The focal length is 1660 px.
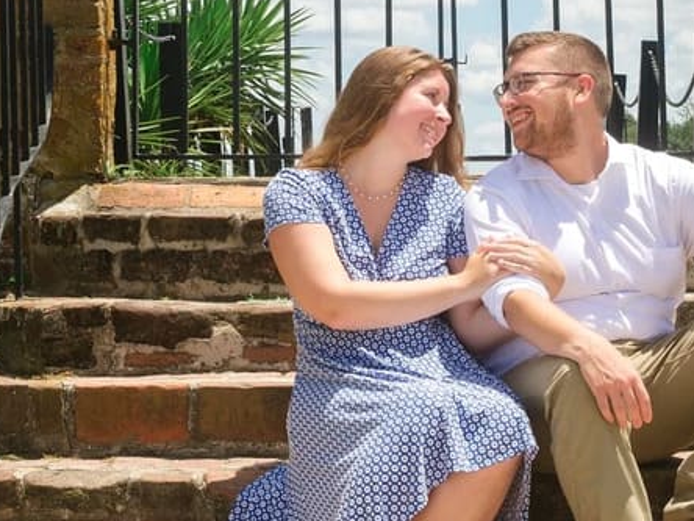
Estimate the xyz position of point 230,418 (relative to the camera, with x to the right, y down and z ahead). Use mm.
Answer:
(-265, 361, 3907)

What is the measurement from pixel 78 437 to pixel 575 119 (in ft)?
4.61

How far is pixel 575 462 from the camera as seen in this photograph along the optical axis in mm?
3086

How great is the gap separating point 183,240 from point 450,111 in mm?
1322

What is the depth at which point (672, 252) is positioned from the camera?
136 inches

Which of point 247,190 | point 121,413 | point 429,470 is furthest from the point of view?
point 247,190

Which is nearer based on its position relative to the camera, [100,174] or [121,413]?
[121,413]

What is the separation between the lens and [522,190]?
11.3 feet

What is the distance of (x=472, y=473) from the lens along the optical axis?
3.10 m

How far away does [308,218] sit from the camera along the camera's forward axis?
328 cm

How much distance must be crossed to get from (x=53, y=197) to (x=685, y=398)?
2.40 metres

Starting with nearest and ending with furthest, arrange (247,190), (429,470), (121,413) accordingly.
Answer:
(429,470), (121,413), (247,190)

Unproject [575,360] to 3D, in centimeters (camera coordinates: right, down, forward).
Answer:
(43, 19, 310)

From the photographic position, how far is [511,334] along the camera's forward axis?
3.38 m

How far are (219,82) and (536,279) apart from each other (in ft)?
17.8

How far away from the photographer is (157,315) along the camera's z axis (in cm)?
422

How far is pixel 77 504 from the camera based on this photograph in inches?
144

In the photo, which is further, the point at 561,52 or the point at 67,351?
the point at 67,351

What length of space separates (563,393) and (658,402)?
33 centimetres

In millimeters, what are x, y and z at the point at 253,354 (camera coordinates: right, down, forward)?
(-231, 233, 4241)

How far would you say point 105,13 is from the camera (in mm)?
5224

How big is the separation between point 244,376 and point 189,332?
22 centimetres
